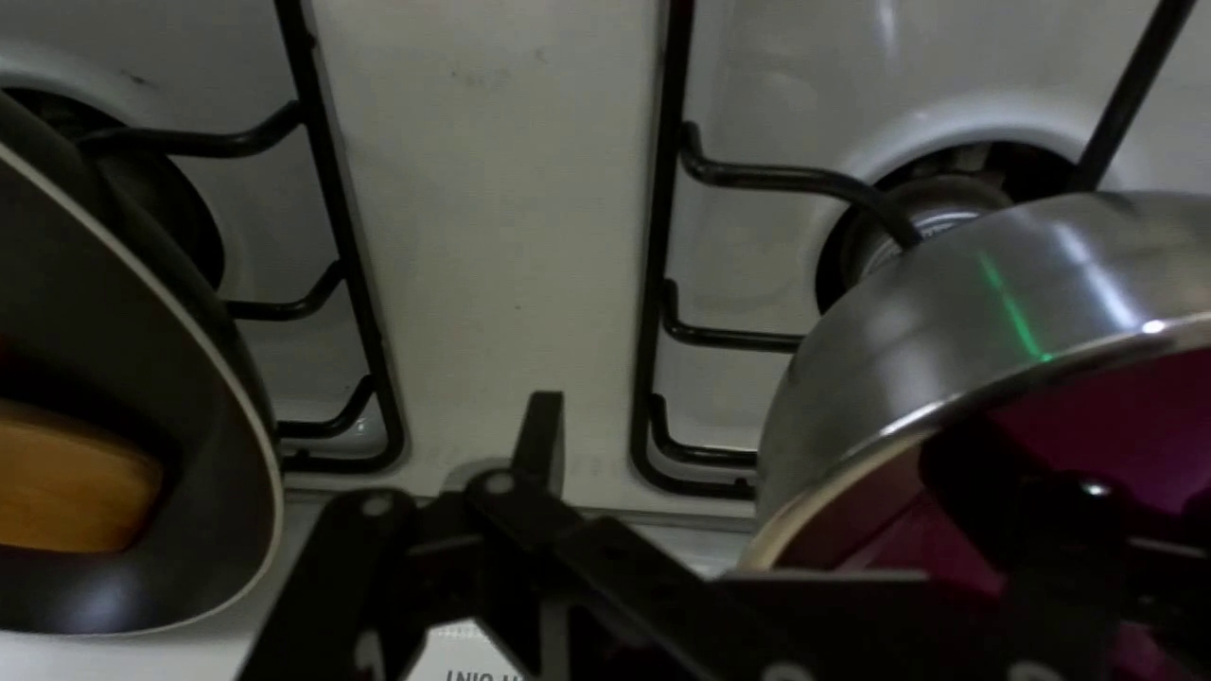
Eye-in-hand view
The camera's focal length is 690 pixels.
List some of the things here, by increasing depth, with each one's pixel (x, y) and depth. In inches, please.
1. black metal stove grate: [677, 139]; 8.5 in
2. black metal stove grate: [309, 112]; 8.5 in
3. black frying pan: [94, 290]; 8.8 in

